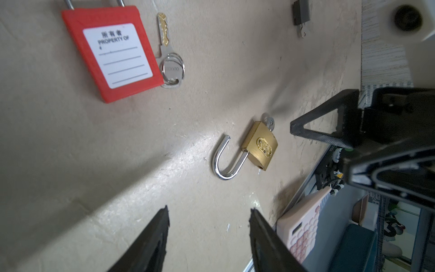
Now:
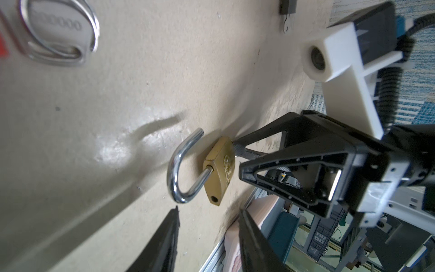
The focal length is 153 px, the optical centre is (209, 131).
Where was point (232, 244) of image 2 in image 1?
[284, 232]
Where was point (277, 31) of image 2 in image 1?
[295, 38]
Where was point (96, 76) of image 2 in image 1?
[183, 91]
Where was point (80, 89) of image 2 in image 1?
[178, 98]
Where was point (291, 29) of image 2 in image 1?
[311, 32]
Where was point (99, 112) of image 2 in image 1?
[185, 110]
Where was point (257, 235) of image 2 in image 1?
on the gripper
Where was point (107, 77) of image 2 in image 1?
[188, 90]
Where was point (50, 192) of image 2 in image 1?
[166, 151]
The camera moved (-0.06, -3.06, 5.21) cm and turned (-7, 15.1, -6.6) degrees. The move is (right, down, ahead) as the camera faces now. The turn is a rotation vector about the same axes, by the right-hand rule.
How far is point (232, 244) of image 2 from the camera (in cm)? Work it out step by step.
Match in image 1: (284, 232)
Lens distortion: small, but non-square pixels can throw off triangulation
Depth by eye ≈ 22.7 cm
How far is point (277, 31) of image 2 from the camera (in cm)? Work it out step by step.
Match in image 1: (295, 38)
Lens distortion: small, but non-square pixels can throw off triangulation
Depth by eye ≈ 19.5 cm
